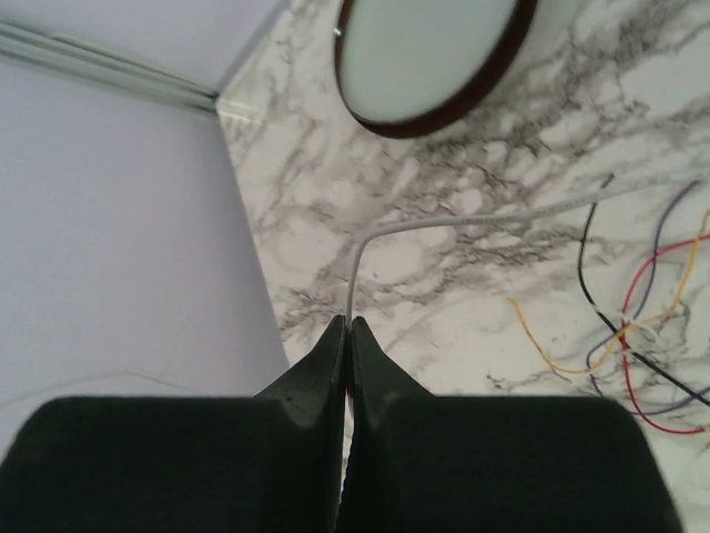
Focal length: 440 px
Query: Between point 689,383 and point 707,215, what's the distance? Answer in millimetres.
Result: 103 millimetres
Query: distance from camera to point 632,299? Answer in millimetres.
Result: 286 millimetres
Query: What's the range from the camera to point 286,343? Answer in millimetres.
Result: 529 millimetres
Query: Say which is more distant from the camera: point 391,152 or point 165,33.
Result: Point 165,33
